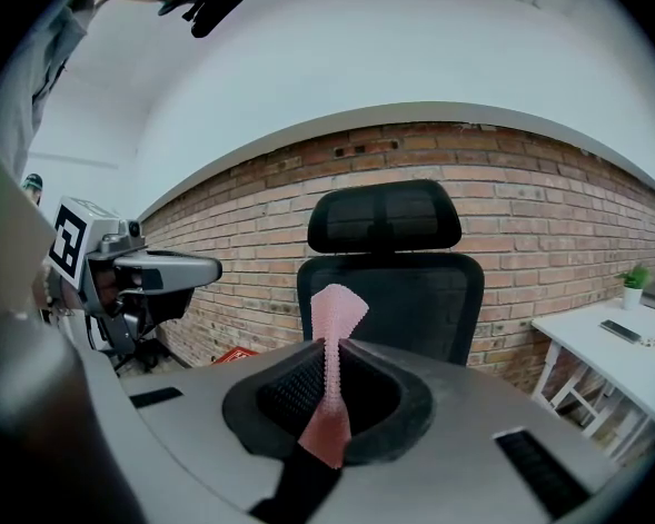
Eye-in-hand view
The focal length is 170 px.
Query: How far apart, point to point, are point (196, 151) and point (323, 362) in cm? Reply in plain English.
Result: The distance of point (196, 151) from point (323, 362) is about 108.2cm.
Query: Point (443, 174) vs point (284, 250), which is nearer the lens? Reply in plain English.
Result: Between point (443, 174) and point (284, 250), the lens is nearest to point (443, 174).
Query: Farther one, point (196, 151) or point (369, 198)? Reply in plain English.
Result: Between point (196, 151) and point (369, 198), the more distant from the lens is point (196, 151).
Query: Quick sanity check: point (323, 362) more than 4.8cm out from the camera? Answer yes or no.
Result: Yes.
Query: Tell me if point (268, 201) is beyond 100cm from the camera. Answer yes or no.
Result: No.
